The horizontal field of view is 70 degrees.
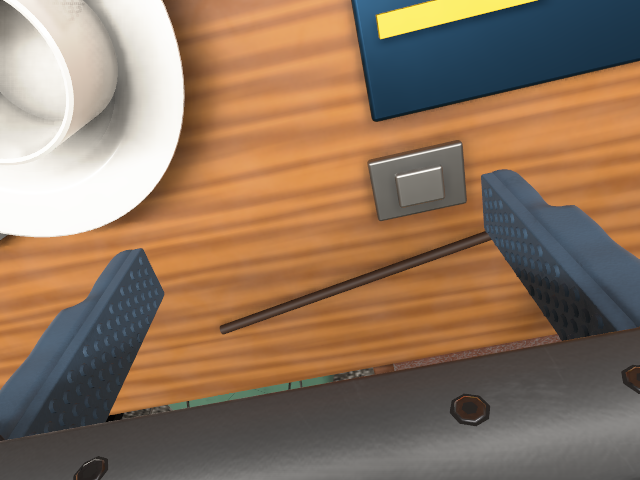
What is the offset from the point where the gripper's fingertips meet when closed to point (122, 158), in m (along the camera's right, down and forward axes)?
(-0.146, -0.060, 0.194)

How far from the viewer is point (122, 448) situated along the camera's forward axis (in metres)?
0.064

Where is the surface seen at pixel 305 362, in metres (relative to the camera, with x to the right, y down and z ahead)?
(-0.016, 0.136, 0.510)

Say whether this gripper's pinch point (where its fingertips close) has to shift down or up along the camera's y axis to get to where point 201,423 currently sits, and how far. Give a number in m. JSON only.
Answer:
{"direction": "down", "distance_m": 0.027}

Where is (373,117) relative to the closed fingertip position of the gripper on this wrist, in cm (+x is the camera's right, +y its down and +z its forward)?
(4.5, -9.7, 21.5)

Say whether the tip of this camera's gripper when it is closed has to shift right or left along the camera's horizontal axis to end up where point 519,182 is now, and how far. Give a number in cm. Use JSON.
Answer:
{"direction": "right", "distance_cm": 5.9}

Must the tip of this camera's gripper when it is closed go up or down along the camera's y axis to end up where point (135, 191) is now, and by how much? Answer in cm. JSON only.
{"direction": "up", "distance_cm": 3.7}

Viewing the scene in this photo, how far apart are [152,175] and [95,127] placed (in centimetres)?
5.4

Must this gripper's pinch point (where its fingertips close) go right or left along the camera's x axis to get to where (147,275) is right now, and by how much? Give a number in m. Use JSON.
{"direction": "left", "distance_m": 0.054}

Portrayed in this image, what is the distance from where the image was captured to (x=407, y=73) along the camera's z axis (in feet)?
1.151

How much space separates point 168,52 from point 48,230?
17.9 cm

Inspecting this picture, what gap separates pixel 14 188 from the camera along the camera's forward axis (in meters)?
0.358

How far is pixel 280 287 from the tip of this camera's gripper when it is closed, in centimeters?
31.2

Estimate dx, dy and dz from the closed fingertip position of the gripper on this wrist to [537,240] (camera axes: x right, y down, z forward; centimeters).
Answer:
(5.3, 0.1, -4.6)

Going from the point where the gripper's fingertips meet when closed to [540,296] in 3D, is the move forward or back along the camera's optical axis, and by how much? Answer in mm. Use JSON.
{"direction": "back", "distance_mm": 41}

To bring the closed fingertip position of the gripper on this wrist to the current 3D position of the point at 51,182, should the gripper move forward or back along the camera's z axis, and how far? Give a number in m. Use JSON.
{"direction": "forward", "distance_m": 0.206}

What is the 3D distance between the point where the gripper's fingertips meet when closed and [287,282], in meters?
0.307

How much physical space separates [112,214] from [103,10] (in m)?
0.148

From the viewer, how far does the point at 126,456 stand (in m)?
0.063

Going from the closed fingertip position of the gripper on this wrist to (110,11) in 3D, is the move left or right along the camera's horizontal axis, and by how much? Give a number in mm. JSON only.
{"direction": "left", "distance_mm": 133}
